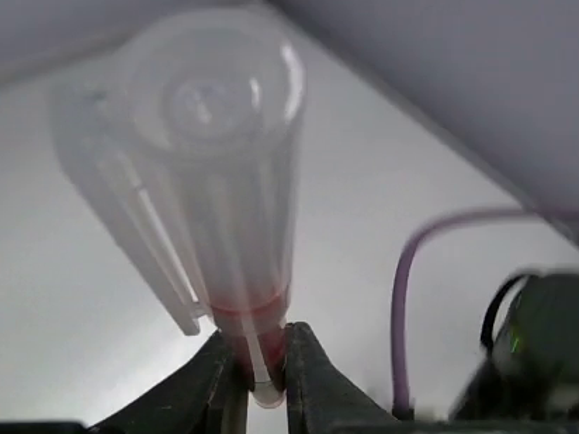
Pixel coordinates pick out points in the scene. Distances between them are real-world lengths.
Input: dist the point at 345,235 to the point at 485,400?
Output: 0.365 metres
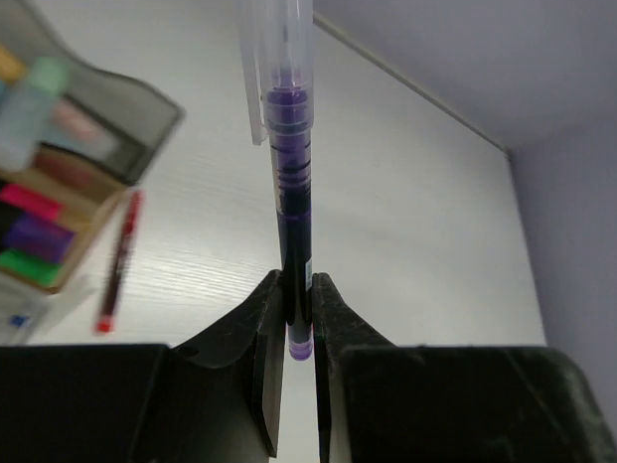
Input: dist the point at 39,11 to the point at 42,124?
Output: 0.140 metres
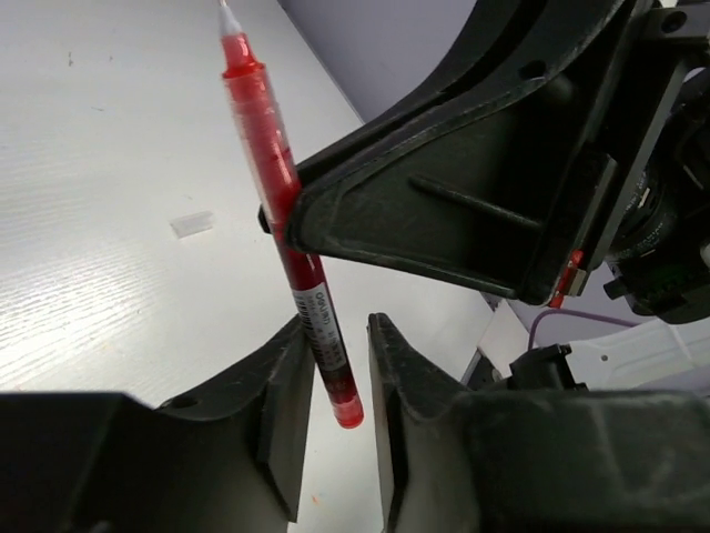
Input: dist the point at 435,38 to the point at 424,192?
Output: 0.720 metres
